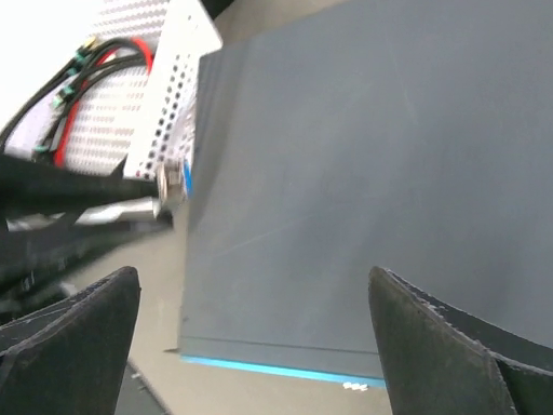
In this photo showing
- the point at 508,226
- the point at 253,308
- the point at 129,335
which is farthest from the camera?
the point at 253,308

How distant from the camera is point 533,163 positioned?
0.812 feet

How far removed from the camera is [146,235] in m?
0.189

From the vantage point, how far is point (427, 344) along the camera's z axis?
0.322 ft

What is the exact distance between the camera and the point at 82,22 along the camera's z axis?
53.9 centimetres

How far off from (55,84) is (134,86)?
0.427 ft

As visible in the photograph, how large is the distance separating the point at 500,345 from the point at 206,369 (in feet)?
1.154

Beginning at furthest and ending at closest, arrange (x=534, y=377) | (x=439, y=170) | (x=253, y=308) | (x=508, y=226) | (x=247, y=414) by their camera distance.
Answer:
(x=247, y=414), (x=253, y=308), (x=439, y=170), (x=508, y=226), (x=534, y=377)

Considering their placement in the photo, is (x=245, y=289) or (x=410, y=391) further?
(x=245, y=289)

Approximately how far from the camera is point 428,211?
10.77 inches

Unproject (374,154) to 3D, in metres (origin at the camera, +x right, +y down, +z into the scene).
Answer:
(0.069, -0.038, 0.302)

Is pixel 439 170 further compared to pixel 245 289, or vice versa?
pixel 245 289

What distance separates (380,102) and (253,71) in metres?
0.128

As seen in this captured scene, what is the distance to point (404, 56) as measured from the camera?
1.000ft

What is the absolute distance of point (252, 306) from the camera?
329 mm

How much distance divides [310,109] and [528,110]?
150 mm

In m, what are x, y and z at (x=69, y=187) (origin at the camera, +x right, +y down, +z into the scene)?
(-0.084, -0.008, 0.169)

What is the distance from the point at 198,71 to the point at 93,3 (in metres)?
0.192

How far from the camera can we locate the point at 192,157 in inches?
15.72

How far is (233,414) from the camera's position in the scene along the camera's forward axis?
1.200ft

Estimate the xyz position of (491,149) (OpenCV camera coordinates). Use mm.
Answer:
(131, -35, 261)

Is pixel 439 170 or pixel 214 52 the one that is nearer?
pixel 439 170

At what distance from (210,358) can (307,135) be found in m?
0.195
